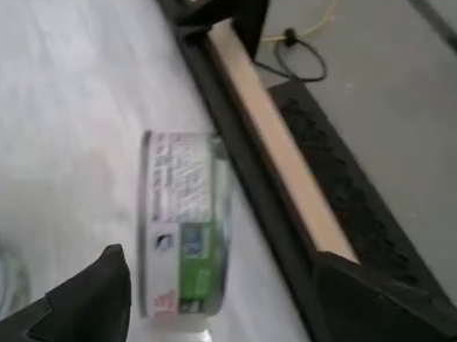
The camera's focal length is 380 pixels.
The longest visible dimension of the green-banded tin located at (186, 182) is 65 mm.
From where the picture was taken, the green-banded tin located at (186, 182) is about 127 mm away.
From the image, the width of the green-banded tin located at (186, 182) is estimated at 30 mm.
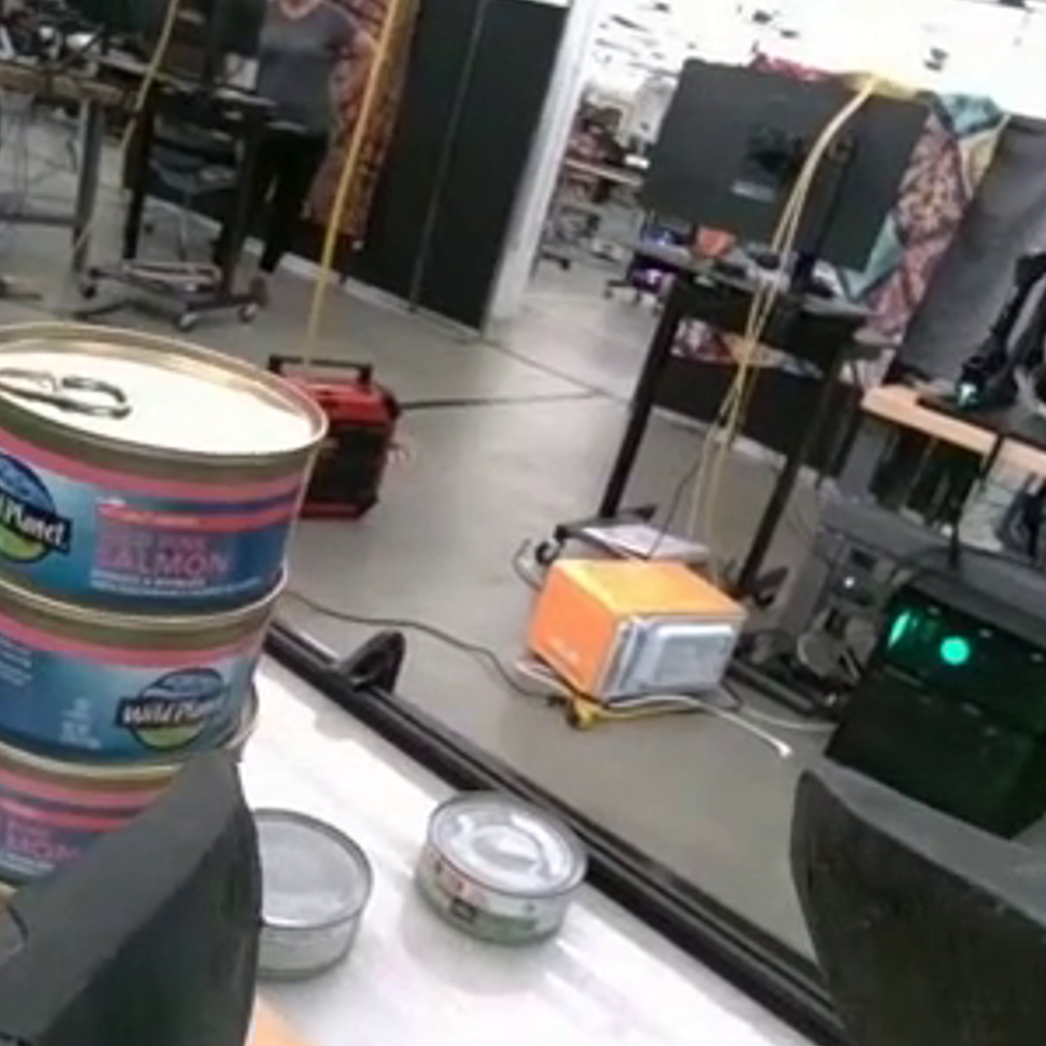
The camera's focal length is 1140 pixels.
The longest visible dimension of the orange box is 539 mm.
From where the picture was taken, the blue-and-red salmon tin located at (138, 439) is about 251 mm away.
